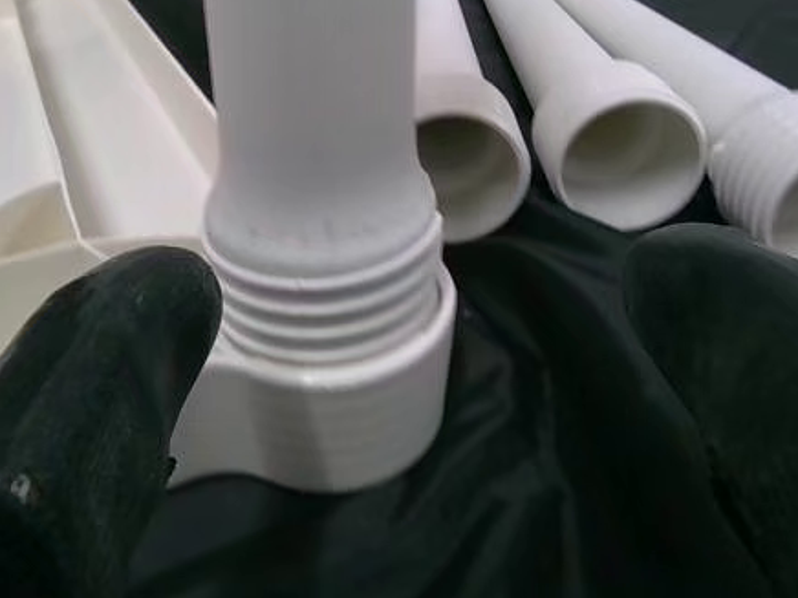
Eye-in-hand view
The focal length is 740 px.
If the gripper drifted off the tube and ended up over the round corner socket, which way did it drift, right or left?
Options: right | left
left
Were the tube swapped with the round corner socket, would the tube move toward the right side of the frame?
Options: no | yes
no
